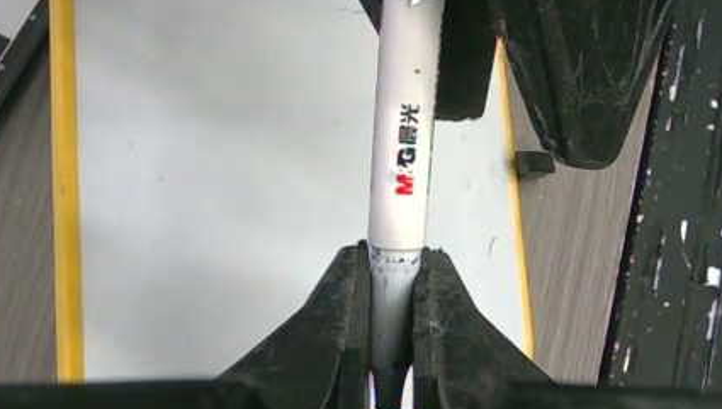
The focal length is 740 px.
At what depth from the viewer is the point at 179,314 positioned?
249mm

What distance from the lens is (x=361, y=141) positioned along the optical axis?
331mm

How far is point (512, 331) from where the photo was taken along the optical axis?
41.3cm

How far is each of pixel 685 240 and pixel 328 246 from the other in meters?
0.267

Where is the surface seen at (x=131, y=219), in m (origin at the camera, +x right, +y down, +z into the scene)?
(-0.073, 0.005, 0.239)

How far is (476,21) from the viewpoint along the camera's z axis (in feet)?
0.435

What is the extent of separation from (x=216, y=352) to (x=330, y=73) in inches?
5.11

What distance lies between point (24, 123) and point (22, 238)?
7.1 centimetres

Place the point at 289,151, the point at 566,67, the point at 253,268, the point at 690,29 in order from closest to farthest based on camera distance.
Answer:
the point at 566,67 < the point at 253,268 < the point at 289,151 < the point at 690,29

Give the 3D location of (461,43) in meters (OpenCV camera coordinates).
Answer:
(0.018, -0.030, 0.133)

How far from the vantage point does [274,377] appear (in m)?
0.083

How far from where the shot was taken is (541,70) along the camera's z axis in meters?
0.108

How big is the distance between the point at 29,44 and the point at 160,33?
0.232 metres

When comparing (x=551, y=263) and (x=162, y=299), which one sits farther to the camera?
(x=551, y=263)

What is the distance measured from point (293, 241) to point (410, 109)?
0.178 metres

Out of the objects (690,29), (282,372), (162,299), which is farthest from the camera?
(690,29)

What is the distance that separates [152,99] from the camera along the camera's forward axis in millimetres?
250

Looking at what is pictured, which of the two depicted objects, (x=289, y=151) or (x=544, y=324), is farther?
(x=544, y=324)

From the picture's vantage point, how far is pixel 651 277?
0.454 metres

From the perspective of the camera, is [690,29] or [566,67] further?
[690,29]

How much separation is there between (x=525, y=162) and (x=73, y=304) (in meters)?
0.289

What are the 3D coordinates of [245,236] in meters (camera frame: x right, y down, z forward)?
(-0.042, 0.012, 0.274)

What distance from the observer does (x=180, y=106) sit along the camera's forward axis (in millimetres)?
259
